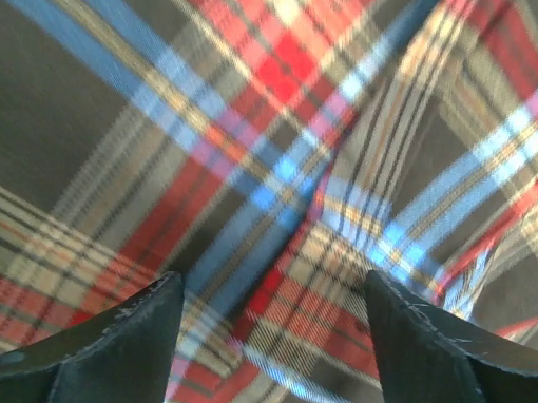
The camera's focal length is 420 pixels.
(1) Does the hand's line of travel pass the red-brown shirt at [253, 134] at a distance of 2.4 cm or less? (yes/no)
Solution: No
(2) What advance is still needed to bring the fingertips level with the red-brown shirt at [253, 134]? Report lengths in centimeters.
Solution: Still 3.1 cm.
